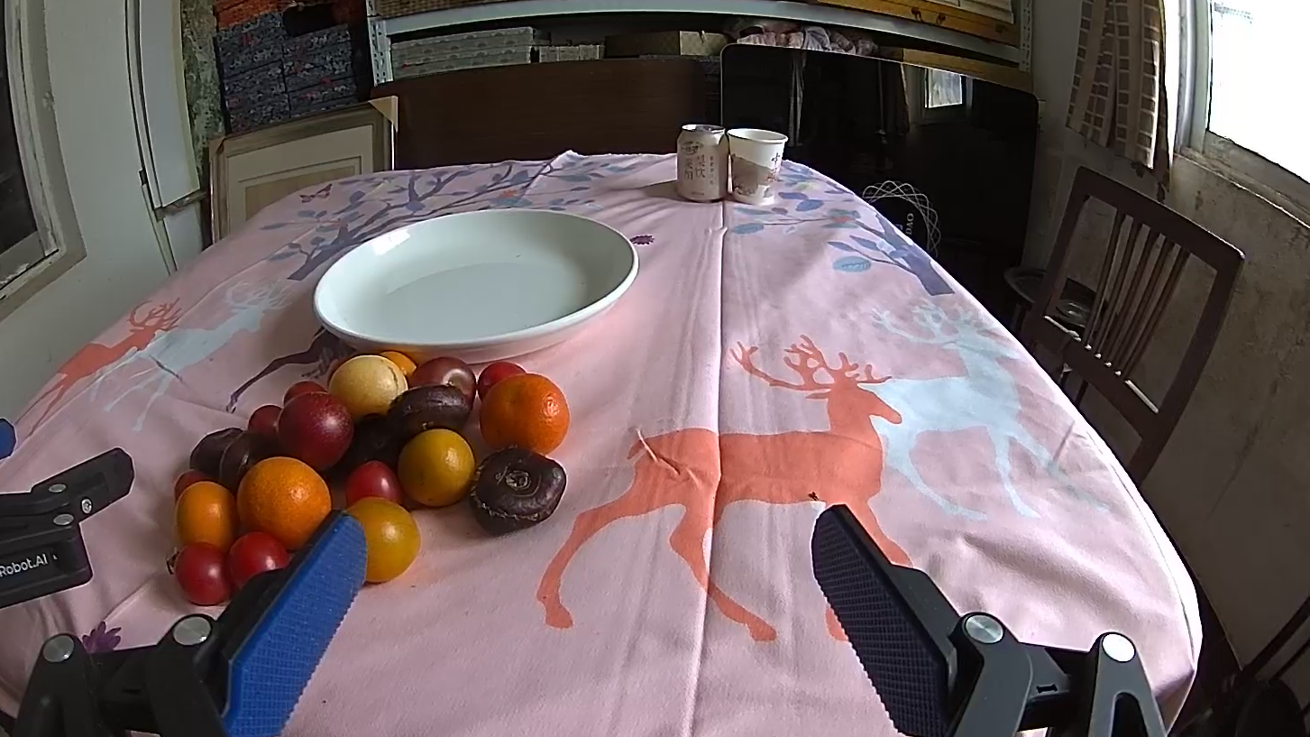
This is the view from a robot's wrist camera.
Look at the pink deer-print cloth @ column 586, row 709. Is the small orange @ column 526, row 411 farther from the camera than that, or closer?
Farther
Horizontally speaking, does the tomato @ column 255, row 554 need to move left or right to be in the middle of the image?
Right
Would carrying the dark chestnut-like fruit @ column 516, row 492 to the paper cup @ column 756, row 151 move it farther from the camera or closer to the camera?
Farther
